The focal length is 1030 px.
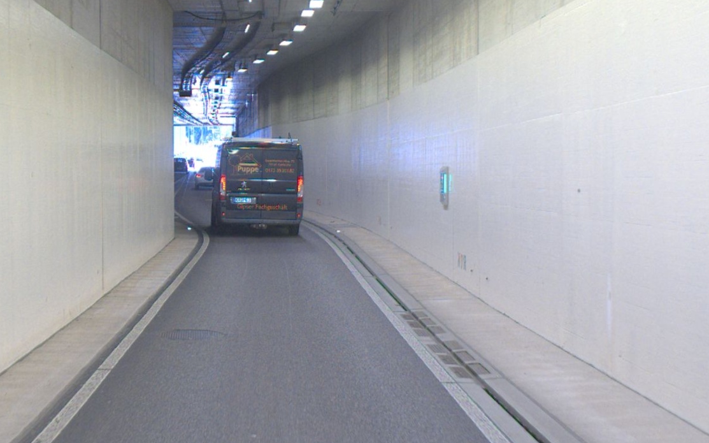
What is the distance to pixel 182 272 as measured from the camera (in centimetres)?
1630

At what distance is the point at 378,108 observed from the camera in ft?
81.9

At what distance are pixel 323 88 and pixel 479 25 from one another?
20.5 metres

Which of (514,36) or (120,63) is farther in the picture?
(120,63)

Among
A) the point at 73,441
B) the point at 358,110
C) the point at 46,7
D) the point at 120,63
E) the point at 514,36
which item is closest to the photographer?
the point at 73,441

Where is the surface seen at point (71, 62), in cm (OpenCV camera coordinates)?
(-304, -163, 1086)

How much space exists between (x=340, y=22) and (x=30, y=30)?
59.9ft

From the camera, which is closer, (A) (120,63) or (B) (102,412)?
(B) (102,412)

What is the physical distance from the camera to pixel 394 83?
2238 centimetres

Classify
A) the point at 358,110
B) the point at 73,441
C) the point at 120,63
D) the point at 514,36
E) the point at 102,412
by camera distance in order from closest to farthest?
the point at 73,441 → the point at 102,412 → the point at 514,36 → the point at 120,63 → the point at 358,110

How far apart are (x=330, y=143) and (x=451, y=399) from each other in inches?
1000

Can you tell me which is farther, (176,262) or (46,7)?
(176,262)

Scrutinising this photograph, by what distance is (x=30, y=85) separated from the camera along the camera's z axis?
29.4 ft

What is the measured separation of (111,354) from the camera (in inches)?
357

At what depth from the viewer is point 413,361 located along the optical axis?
9.19m

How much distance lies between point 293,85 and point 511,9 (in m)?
27.0

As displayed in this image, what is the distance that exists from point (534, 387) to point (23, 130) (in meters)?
4.67

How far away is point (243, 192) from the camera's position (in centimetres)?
2349

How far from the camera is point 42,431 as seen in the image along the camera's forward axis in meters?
6.44

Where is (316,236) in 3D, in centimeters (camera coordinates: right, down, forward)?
(-92, 33, 2481)

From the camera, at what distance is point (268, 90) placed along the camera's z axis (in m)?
44.5

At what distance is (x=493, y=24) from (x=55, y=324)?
623 centimetres

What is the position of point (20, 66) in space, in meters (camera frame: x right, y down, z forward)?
(-2.82, -1.25, 8.52)
